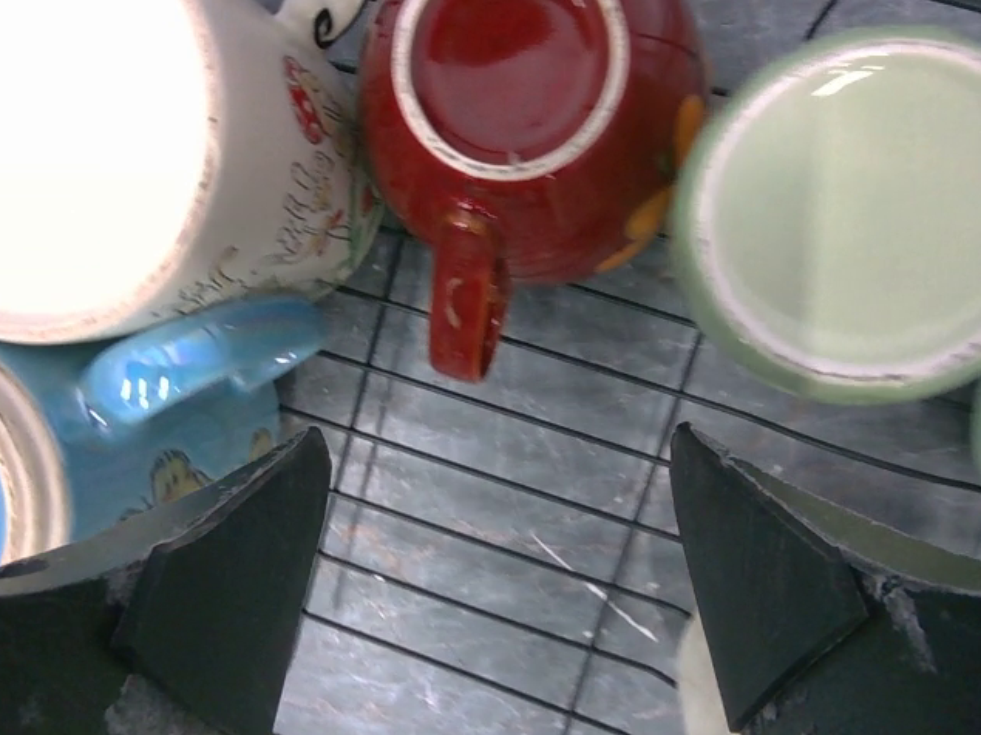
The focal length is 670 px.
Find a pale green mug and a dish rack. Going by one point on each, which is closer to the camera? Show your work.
Pale green mug: pixel (887, 229), depth ≈ 13.8 cm
Dish rack: pixel (496, 613), depth ≈ 28.0 cm
Compare the depths: 13.8 < 28.0
Answer: pale green mug
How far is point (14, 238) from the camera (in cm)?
14.5
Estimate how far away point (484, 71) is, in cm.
15.7
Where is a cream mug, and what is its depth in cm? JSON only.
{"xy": [110, 181], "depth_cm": 14.1}
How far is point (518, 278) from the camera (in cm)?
20.1
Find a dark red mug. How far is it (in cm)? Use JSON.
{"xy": [533, 96], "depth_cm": 15.6}
